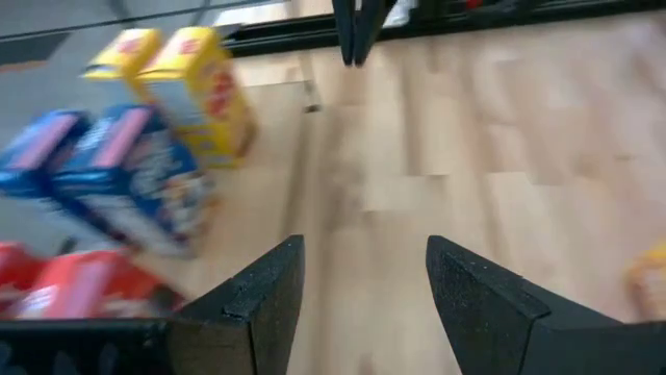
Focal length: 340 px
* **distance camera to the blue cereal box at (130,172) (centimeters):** 23.3
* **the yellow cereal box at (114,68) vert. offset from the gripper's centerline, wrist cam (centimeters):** 5.6 up
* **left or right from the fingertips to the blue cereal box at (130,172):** left
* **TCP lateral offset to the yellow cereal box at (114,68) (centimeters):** 20.2 to the left
